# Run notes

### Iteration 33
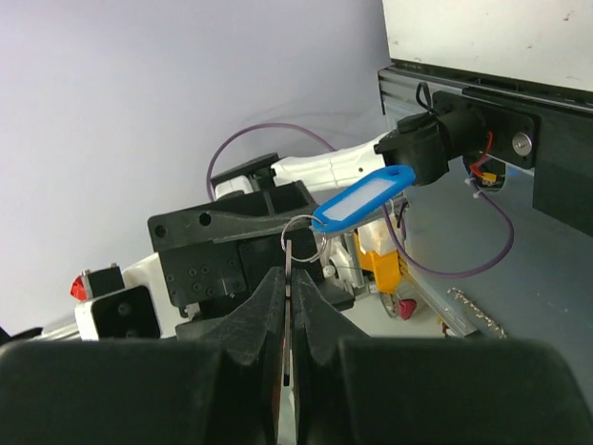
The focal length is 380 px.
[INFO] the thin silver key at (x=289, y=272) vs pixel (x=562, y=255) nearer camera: The thin silver key at (x=289, y=272).
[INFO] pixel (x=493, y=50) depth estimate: 17.8 in.
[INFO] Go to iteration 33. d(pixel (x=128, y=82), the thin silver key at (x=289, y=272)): 24.9 in.

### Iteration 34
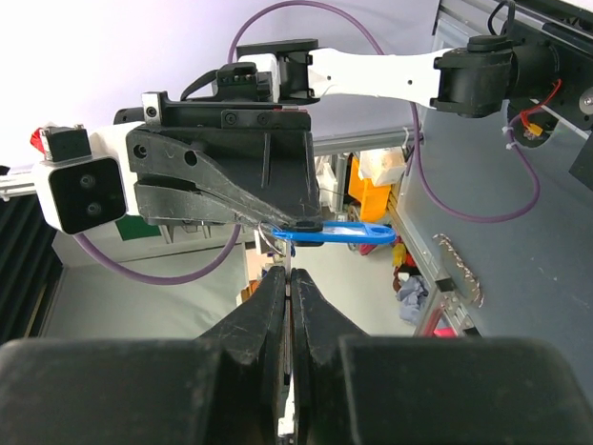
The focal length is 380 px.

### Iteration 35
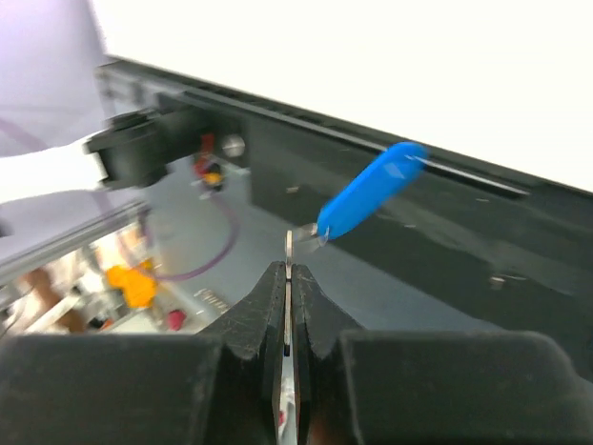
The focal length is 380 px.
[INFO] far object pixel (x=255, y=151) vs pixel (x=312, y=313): Pixel (x=255, y=151).
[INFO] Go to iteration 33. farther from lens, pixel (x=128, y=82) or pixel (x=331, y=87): Pixel (x=331, y=87).
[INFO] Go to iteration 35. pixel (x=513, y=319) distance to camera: 13.1 in.
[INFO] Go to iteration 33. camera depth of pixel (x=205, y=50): 25.6 in.
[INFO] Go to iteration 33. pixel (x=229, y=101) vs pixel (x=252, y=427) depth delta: 25.3 in.
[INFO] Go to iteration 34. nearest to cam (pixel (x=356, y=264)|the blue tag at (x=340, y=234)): The blue tag at (x=340, y=234).
